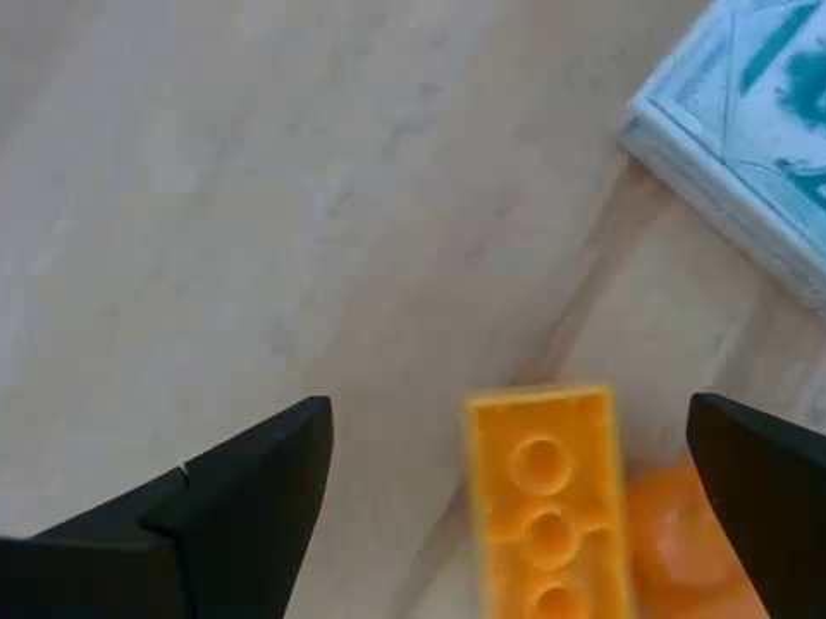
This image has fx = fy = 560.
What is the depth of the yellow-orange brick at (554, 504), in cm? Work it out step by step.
Physical span ~ 3.3 cm
Edges: (473, 511), (626, 499)
Span in the image = sqrt((626 - 473)**2 + (511 - 499)**2) = 153 px
Distance = focal length * physical span / span in the image = 560 * 3.3 / 153 = 12.1 cm
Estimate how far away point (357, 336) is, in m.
0.143
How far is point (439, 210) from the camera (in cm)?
14.4
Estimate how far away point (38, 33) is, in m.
0.142
